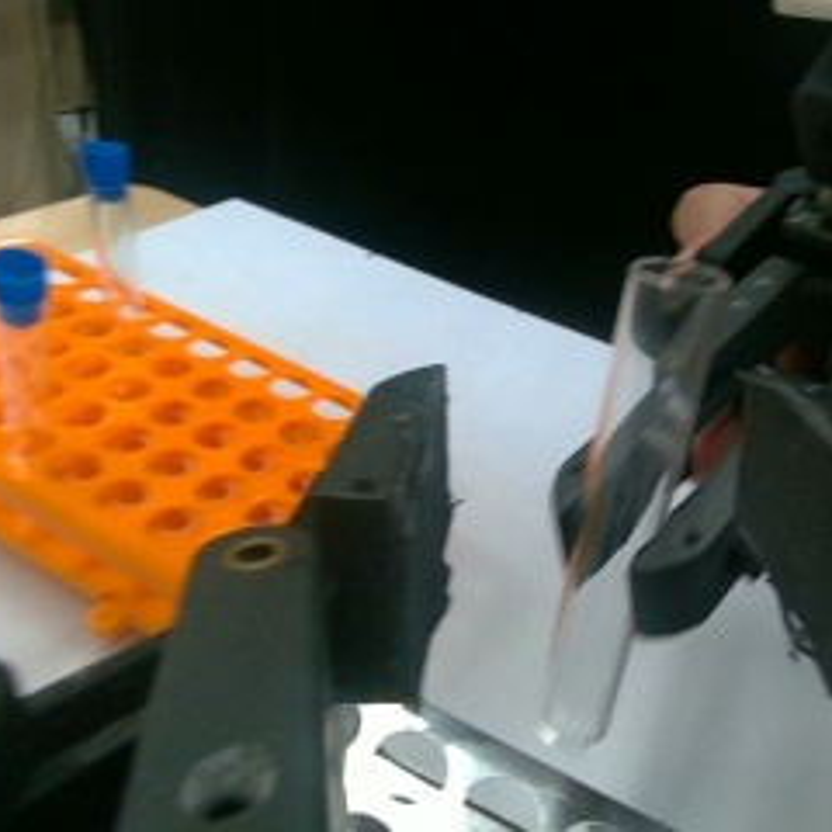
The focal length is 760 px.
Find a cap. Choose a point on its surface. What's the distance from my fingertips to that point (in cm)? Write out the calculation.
Where the fingertips would meet: at (584, 466), depth ≈ 11.4 cm
Cap: at (12, 265), depth ≈ 21.2 cm
Ahead = object depth - fingertip depth = 21.2 - 11.4 = 9.8 cm
Right of the fingertips ≈ -15.4 cm
Down from the fingertips ≈ -5.0 cm
Straight-line distance = √(ahead² + right² + down²) = √(9.8² + (-15.4)² + (-5.0)²) = 18.9 cm
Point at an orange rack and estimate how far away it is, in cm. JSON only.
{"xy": [185, 435], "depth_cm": 28.4}
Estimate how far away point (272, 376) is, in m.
0.328
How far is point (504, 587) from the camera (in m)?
0.324
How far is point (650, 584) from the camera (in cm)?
12.4
